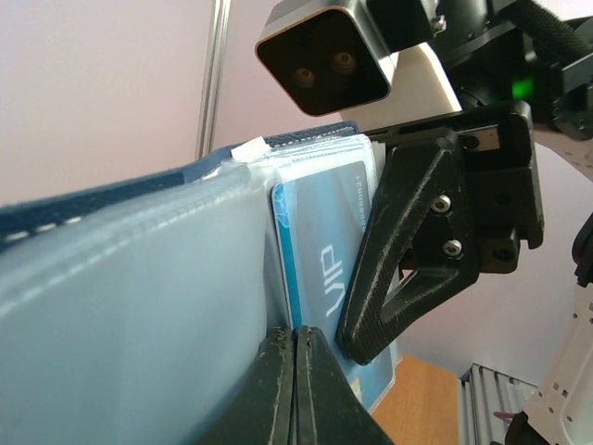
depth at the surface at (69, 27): 528 millimetres
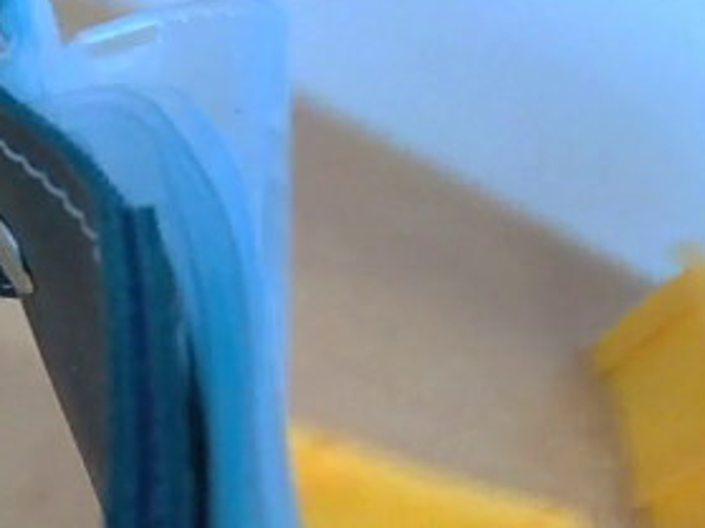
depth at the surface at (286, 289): 458 millimetres
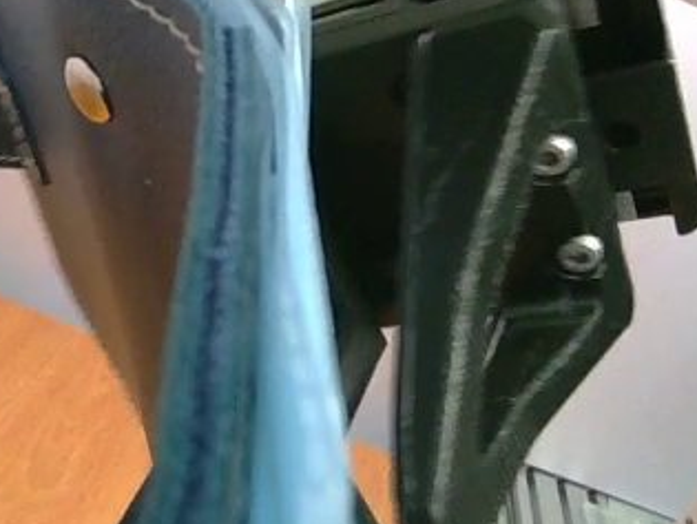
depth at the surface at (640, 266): 775 millimetres
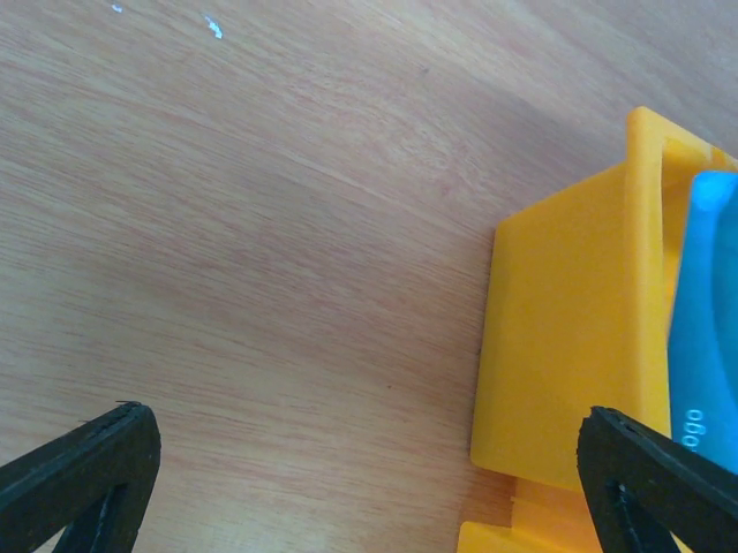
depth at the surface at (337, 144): 179 millimetres
